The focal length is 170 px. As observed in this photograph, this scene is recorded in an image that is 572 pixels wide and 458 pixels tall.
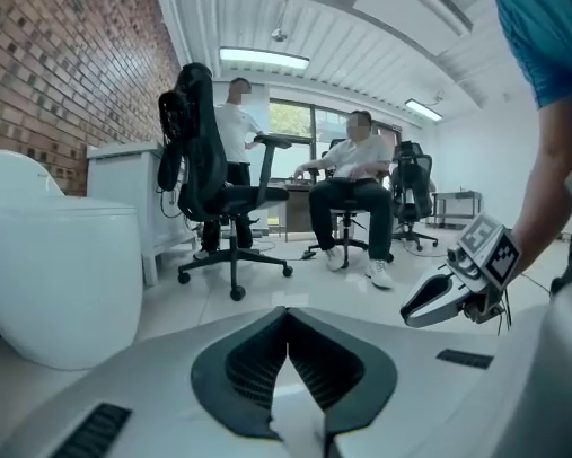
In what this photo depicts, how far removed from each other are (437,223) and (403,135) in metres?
2.326

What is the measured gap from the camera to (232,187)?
0.779 metres

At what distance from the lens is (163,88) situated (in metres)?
1.316

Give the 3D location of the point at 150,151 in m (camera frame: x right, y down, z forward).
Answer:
(-0.739, -0.413, 0.726)

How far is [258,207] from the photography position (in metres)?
0.898

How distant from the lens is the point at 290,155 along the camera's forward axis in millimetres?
3100

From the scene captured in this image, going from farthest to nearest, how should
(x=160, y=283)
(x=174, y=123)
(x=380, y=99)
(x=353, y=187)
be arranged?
(x=380, y=99) > (x=353, y=187) > (x=160, y=283) > (x=174, y=123)

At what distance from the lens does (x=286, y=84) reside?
98.95 inches

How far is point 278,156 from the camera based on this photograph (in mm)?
3037

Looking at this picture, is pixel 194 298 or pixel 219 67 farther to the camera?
pixel 219 67

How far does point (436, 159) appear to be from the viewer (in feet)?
10.627

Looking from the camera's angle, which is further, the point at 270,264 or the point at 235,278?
the point at 270,264

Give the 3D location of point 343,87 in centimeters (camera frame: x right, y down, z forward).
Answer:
(119.8, -289.7, 275.5)

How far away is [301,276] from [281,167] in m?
2.507

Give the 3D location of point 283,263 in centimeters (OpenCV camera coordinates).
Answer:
(-1.4, 21.6, 105.5)

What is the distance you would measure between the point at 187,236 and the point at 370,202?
4.902 ft

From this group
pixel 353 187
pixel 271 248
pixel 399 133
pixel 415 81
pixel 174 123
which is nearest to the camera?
pixel 174 123

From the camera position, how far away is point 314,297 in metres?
0.788

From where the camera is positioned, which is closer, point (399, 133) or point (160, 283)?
point (160, 283)

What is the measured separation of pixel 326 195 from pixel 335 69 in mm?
2889

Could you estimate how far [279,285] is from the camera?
3.004 feet

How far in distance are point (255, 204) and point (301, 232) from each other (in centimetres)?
171.3

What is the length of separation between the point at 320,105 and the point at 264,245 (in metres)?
3.188
